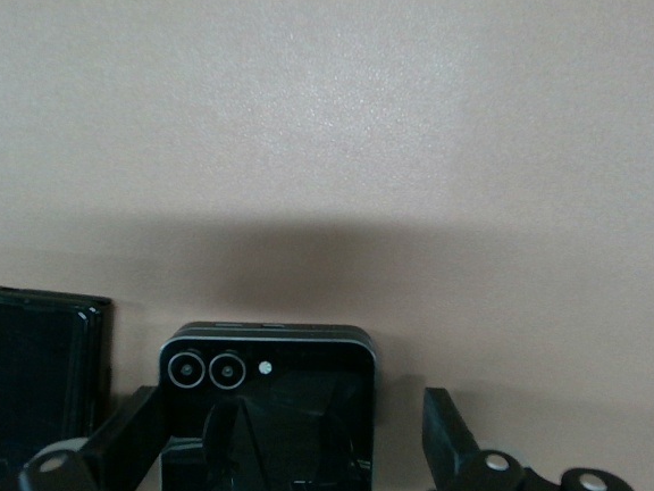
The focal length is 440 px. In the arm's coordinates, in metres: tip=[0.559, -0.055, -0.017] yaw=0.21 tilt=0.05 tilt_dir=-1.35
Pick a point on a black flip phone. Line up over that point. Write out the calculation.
Black flip phone: at (268, 401)
Going straight down, the gripper lands at: (294, 397)
Gap right in the image ≈ -0.007 m
Gap up in the image ≈ 0.011 m
Image right, in the arm's axes = (cos(yaw), sin(yaw)) = (cos(0.21), sin(0.21)) = (0.978, 0.208)
Image up, in the arm's axes = (-sin(yaw), cos(yaw)) = (-0.208, 0.978)
Move = gap right × image right + gap up × image up = -0.007 × (0.978, 0.208) + 0.011 × (-0.208, 0.978) = (-0.009, 0.009) m
New position = tip + move = (0.559, -0.055) + (-0.009, 0.009) = (0.550, -0.046) m
Length of the move = √((-0.009)² + 0.009²) = 0.013 m
Lined up before moving (within 0.02 m)? 0.013 < 0.02, so yes
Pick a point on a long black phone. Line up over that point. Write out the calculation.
Long black phone: at (24, 374)
Going straight down, the gripper lands at: (294, 397)
Gap right in the image ≈ -0.088 m
Gap up in the image ≈ 0.019 m
Image right, in the arm's axes = (cos(yaw), sin(yaw)) = (cos(0.21), sin(0.21)) = (0.978, 0.208)
Image up, in the arm's axes = (-sin(yaw), cos(yaw)) = (-0.208, 0.978)
Move = gap right × image right + gap up × image up = -0.088 × (0.978, 0.208) + 0.019 × (-0.208, 0.978) = (-0.090, 0.000) m
New position = tip + move = (0.559, -0.055) + (-0.090, 0.000) = (0.469, -0.055) m
Length of the move = √((-0.090)² + 0.000²) = 0.090 m
Lined up before moving (within 0.02 m)? 0.090 ≥ 0.02, so no
